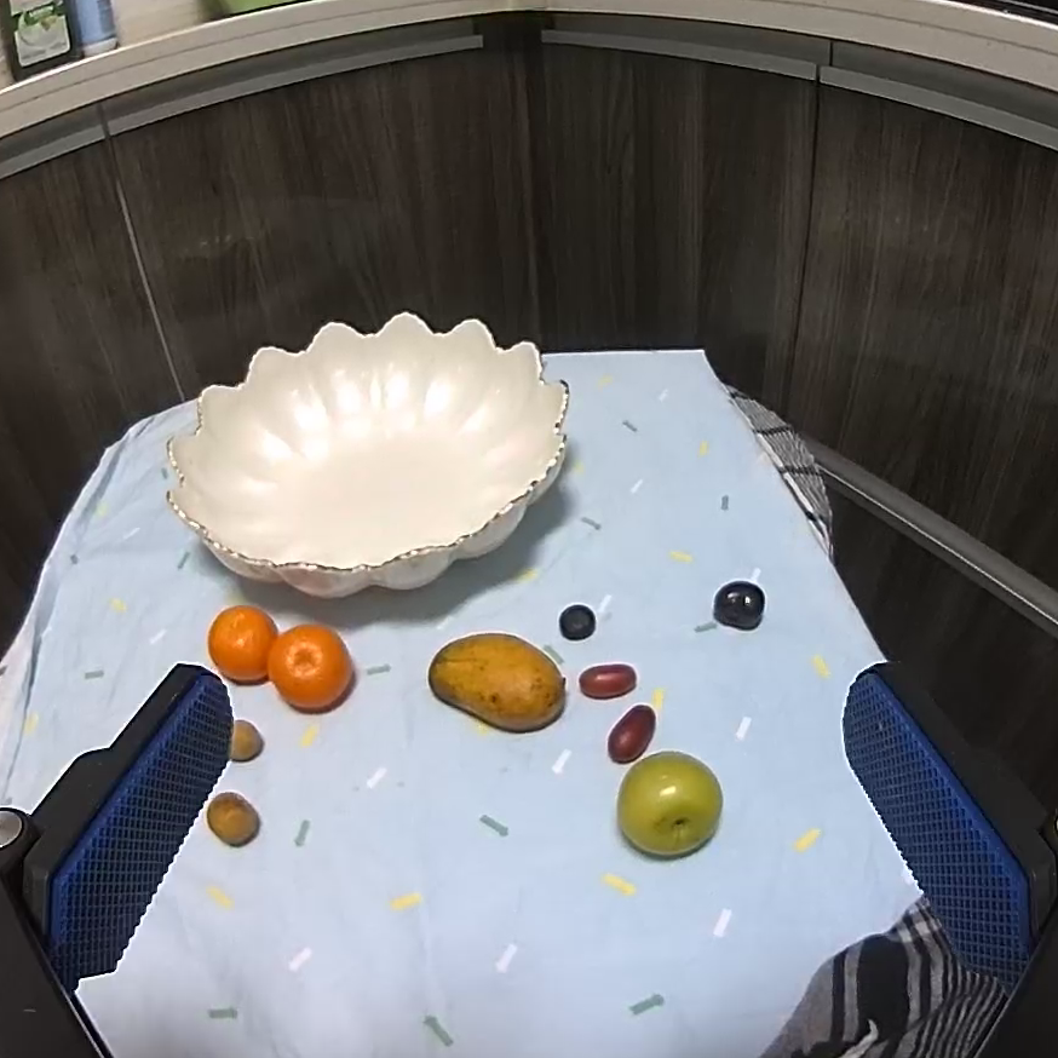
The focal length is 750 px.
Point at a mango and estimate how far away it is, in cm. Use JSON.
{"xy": [501, 679], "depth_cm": 36.8}
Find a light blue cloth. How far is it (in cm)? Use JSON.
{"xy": [441, 953], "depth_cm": 27.6}
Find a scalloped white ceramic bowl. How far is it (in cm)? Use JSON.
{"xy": [387, 455], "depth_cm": 57.0}
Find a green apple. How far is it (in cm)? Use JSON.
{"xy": [670, 794], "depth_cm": 29.9}
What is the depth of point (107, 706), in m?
0.39
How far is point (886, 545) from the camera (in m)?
0.60
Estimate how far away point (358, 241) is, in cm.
74.1
